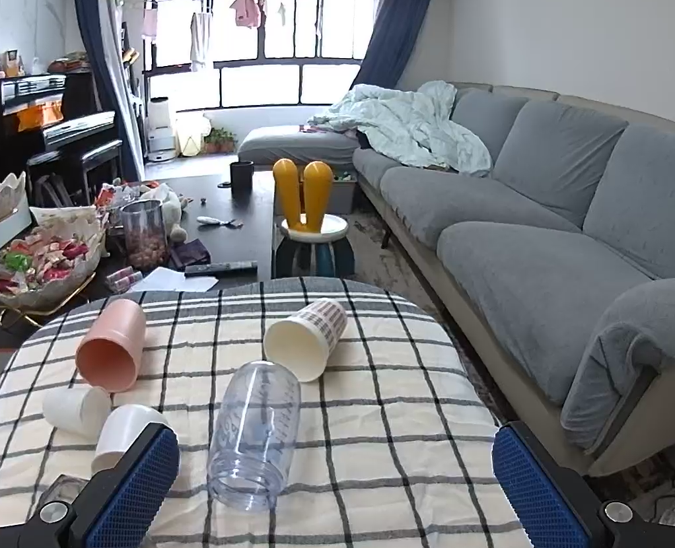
the grey sofa at (593,230) or the pink cup at (111,345) nearer to camera
pink cup
How far away does the spot at (506,209) sit from the point where this was shot? Use m. Just the number.
1.35
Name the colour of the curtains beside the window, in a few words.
Dark blue
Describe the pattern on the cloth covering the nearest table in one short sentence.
The cloth has a checked pattern of dark lines on a cream background.
does the spot at (456,139) exceed 4.8m in distance from the camera
No
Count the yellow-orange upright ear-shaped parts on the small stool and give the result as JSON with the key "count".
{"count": 2}
Give me the depth of the spot at (207,132). Use m. Just the number.
4.44
